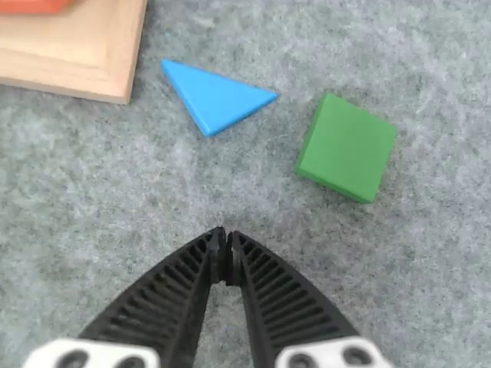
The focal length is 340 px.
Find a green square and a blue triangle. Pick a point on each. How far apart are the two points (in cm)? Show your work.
Green square: at (346, 146), depth ≈ 14.3 cm
Blue triangle: at (215, 99), depth ≈ 13.6 cm
Gap in the image plane ≈ 5.6 cm
Depth gap = 14.3 - 13.6 = 0.7 cm
Distance = √(gap in the image plane² + depth gap²) = √(5.6² + 0.7²) = 5.6 cm
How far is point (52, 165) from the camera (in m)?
0.129
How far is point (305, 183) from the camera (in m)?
0.148
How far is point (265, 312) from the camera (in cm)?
8.8
